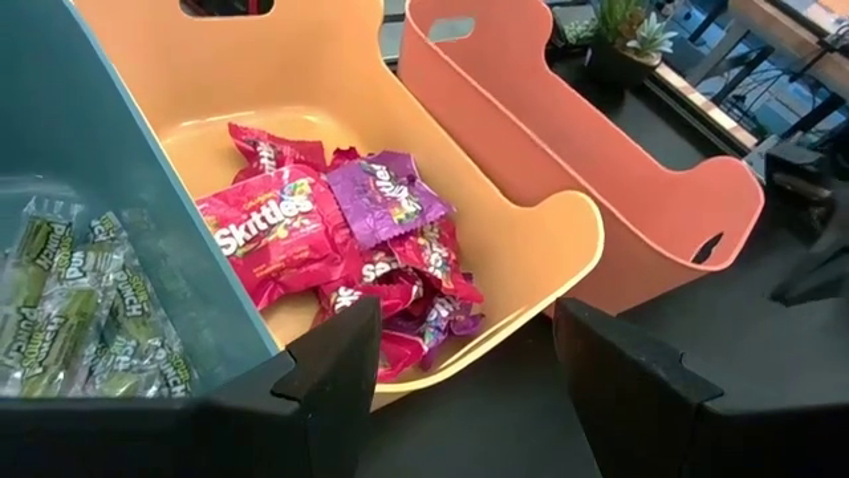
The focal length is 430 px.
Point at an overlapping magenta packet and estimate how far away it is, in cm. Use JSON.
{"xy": [390, 205], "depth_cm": 25.9}
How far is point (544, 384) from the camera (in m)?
0.298
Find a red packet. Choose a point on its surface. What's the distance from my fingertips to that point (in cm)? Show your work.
Where the fingertips would meet: pixel (468, 318), depth: about 11.0 cm
Red packet: pixel (275, 221), depth: about 24.6 cm
Ahead = object depth - fingertip depth = 24.6 - 11.0 = 13.6 cm
Right of the fingertips: about -9.8 cm
Down from the fingertips: about -3.2 cm
Distance = sqrt(ahead^2 + right^2 + down^2) = sqrt(13.6^2 + (-9.8)^2 + (-3.2)^2) = 17.1 cm
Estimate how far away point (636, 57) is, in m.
0.571
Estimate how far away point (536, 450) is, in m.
0.268
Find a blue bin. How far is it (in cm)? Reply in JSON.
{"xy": [84, 157], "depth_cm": 22.7}
